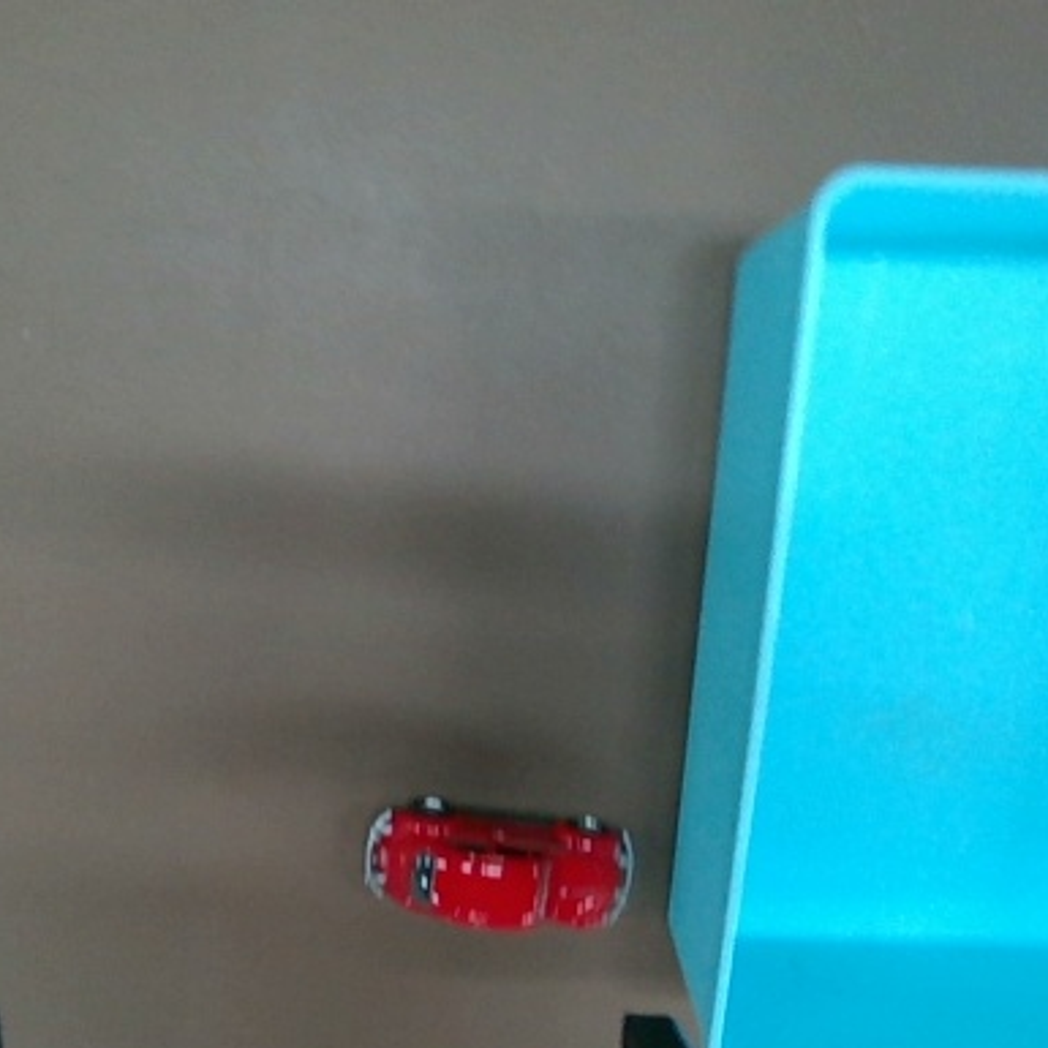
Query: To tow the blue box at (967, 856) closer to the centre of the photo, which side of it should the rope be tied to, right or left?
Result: Left.
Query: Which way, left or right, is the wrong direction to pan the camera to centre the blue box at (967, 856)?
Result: Left.
